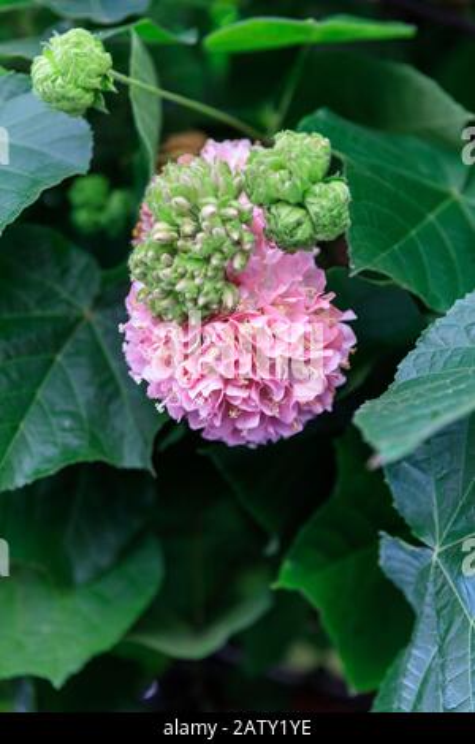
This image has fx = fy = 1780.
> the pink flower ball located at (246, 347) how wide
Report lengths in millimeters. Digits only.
113
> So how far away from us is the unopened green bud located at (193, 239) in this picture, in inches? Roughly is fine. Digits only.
30
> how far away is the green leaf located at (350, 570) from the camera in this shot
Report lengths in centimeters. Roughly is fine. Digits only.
95
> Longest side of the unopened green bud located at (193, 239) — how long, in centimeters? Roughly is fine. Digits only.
7
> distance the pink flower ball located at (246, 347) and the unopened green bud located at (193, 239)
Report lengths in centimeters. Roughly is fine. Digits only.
5
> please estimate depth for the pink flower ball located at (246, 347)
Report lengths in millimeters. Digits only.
774
